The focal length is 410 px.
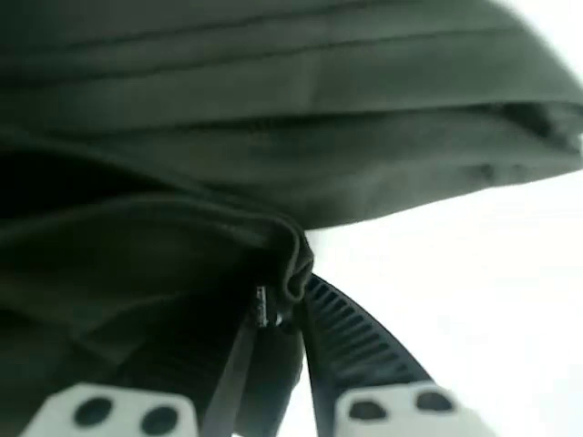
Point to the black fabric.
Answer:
[274, 247]

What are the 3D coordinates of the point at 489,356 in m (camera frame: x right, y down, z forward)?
(0.063, 0.046, 0.139)

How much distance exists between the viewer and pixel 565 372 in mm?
140

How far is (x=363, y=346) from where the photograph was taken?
0.313 feet

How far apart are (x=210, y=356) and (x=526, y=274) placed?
93 millimetres

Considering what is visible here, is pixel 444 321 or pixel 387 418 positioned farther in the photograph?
pixel 444 321

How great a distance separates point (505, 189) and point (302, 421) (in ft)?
0.369

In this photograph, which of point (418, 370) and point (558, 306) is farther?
point (558, 306)

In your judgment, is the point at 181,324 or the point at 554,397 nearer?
the point at 181,324

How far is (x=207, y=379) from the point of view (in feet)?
0.275

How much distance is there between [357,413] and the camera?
0.074m

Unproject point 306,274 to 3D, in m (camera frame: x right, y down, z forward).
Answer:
(0.002, 0.016, 0.120)

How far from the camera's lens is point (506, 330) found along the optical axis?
132 millimetres

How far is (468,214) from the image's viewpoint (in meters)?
0.113

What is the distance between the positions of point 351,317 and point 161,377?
48mm

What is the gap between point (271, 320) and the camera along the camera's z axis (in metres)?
0.124

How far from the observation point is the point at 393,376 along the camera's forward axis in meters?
0.085
